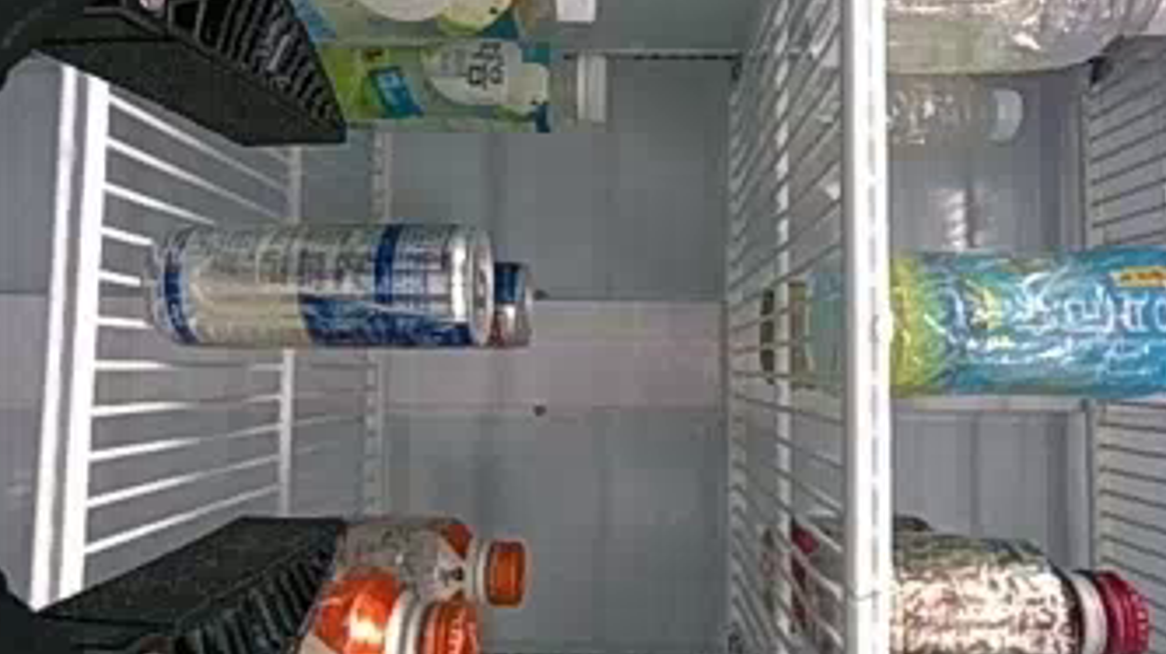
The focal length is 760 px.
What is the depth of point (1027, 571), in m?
0.309
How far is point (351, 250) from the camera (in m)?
0.308
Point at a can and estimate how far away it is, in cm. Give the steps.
Location: (337, 285)
Opposite edges: (320, 225), (320, 344)
Size in the image = 344 - 225 = 119 px
Real size ~ 4.9 cm
Distance = focal length * real size / size in the image = 760 * 4.9 / 119 = 31.3 cm
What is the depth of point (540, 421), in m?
0.604
